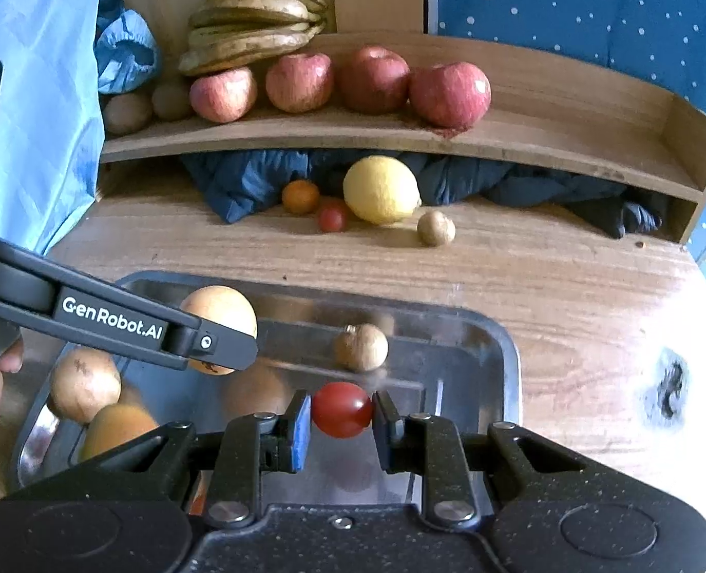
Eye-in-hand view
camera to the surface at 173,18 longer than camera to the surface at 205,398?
yes
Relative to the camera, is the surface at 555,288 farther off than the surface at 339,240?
no
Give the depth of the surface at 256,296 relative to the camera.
10.0 inches
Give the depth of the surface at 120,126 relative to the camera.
13.6 inches
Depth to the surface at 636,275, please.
10.6 inches
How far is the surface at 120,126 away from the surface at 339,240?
11.3 inches
